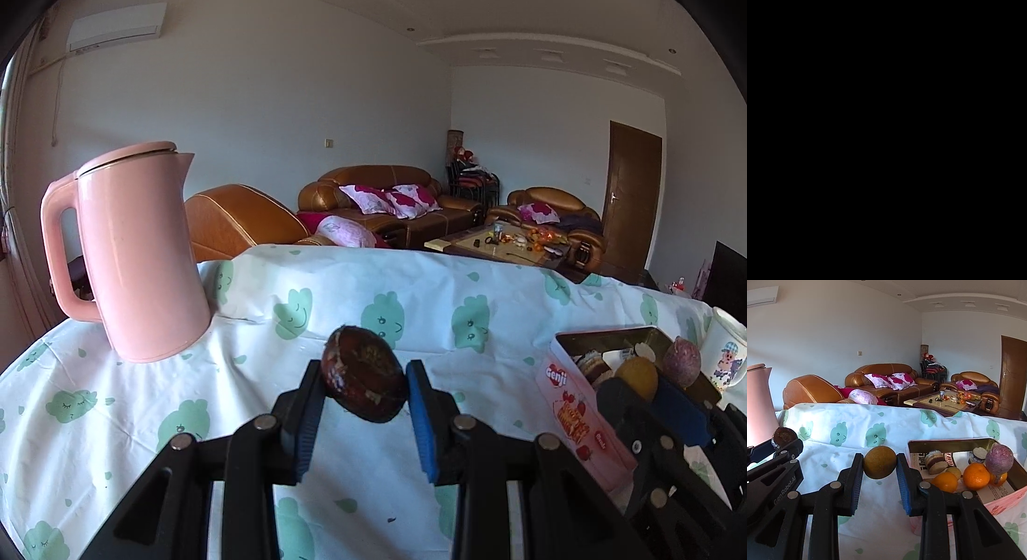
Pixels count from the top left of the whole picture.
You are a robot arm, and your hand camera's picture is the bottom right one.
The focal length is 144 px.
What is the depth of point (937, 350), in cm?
382.9
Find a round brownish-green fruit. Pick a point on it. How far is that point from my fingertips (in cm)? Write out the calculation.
Where the fingertips would meet: at (879, 459), depth ≈ 12.9 cm
Round brownish-green fruit: at (879, 462), depth ≈ 10.8 cm
Ahead = object depth - fingertip depth = 10.8 - 12.9 = -2.1 cm
Right of the fingertips ≈ 0.0 cm
Down from the fingertips ≈ -0.4 cm
Total distance = √(ahead² + right² + down²) = √((-2.1)² + 0.0² + (-0.4)²) = 2.1 cm
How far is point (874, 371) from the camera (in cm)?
273.6
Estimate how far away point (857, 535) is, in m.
0.128
